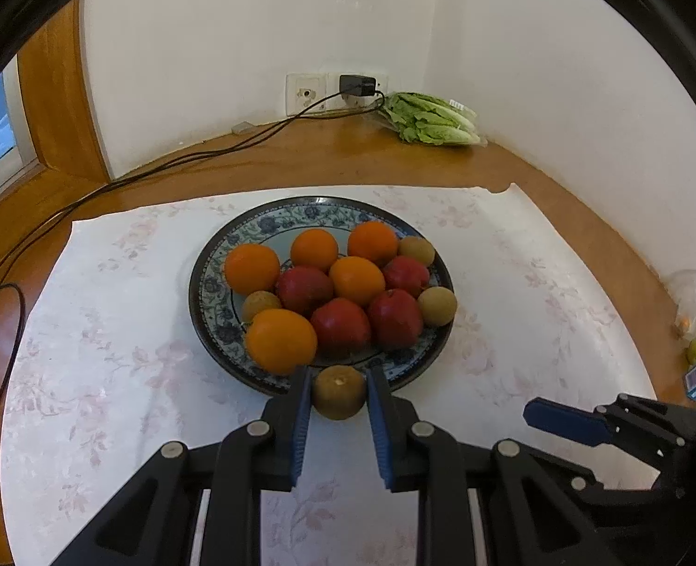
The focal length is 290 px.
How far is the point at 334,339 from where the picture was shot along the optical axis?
0.468ft

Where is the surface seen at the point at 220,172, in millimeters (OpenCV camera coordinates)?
(-160, -144, 321)

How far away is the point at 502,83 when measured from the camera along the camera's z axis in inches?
18.56

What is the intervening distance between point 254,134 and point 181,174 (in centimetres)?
15.4

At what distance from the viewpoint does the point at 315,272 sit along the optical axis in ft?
0.542

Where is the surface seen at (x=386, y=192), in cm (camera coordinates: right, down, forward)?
(4.3, -10.0, 30.2)

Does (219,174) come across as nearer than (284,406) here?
No

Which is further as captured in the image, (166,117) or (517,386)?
(166,117)

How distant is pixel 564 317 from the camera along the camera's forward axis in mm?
206

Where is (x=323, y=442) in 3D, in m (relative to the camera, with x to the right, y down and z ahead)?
(-0.012, 0.082, 0.130)

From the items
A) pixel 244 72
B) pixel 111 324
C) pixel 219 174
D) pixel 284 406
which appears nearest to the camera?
pixel 284 406

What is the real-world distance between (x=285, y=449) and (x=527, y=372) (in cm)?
18.0

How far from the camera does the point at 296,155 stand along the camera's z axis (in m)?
0.361

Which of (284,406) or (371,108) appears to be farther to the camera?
(371,108)

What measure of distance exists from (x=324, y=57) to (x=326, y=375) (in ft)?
1.866

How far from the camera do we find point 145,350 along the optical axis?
5.76 inches

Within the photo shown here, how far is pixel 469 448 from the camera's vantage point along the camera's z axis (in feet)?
0.230

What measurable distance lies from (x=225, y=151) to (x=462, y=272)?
35.0 cm

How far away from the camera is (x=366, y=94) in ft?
1.531

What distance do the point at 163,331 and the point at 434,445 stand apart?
0.565 feet

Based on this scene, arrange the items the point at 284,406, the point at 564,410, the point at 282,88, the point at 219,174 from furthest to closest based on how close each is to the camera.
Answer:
the point at 282,88 → the point at 219,174 → the point at 564,410 → the point at 284,406

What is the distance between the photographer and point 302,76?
42.5 centimetres

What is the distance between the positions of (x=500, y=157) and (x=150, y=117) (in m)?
0.643
